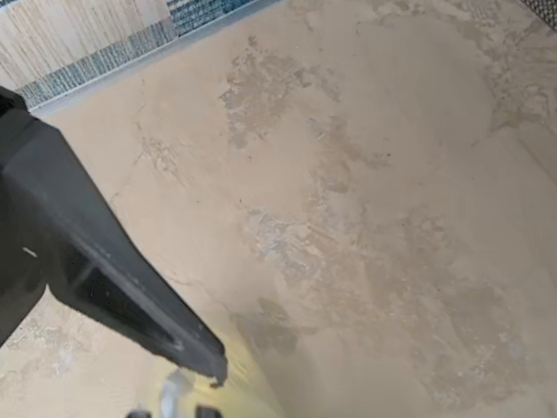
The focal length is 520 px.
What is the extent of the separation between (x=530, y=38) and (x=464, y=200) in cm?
18.2

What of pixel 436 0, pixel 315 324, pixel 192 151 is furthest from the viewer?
pixel 436 0

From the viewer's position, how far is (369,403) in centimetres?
41.4

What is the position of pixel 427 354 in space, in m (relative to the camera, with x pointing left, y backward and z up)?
(-0.102, -0.426, -0.098)

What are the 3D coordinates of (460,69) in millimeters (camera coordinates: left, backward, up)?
(-168, -536, 128)

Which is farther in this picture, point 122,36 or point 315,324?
point 122,36

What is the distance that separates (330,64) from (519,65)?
0.557 feet

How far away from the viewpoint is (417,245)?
46.3 centimetres

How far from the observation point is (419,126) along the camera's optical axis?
0.513 meters

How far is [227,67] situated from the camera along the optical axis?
0.571 metres

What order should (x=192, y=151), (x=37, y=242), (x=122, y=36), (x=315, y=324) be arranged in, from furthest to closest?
(x=122, y=36) → (x=192, y=151) → (x=315, y=324) → (x=37, y=242)

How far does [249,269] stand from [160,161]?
0.147 m

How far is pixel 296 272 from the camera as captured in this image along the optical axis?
0.461m

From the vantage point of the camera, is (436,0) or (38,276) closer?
(38,276)

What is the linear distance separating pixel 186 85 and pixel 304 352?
0.294 m

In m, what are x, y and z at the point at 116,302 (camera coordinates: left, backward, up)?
(0.050, -0.154, -0.027)

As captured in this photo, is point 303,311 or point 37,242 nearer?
point 37,242

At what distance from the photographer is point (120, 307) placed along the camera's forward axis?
0.153 meters

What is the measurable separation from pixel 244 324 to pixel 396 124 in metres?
0.226

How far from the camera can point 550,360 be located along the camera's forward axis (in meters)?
0.419

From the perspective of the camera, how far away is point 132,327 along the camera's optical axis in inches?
5.97

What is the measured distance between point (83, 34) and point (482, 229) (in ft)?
1.537

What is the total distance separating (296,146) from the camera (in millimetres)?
517
